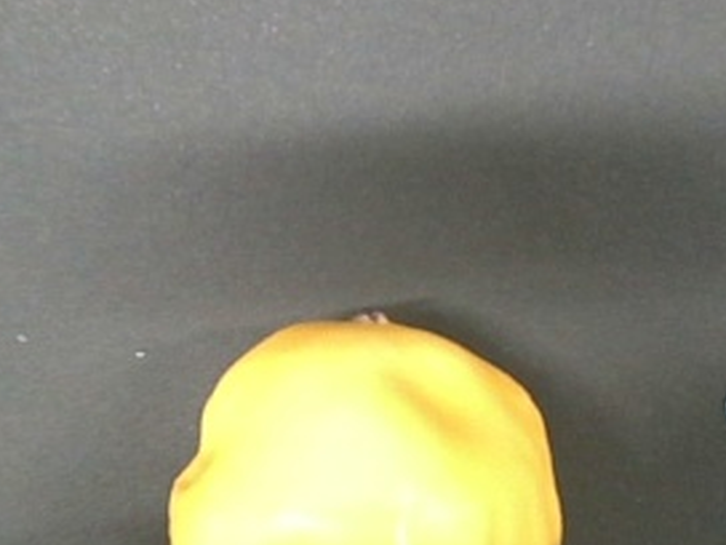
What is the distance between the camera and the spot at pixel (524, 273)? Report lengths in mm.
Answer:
174
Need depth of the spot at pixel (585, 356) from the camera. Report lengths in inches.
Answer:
7.0
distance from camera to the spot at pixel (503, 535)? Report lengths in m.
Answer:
0.141
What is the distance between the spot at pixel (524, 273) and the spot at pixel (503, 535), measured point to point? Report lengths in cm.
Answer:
4.9
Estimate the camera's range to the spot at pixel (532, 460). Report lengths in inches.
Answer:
6.0
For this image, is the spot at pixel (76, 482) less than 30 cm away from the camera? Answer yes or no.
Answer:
Yes
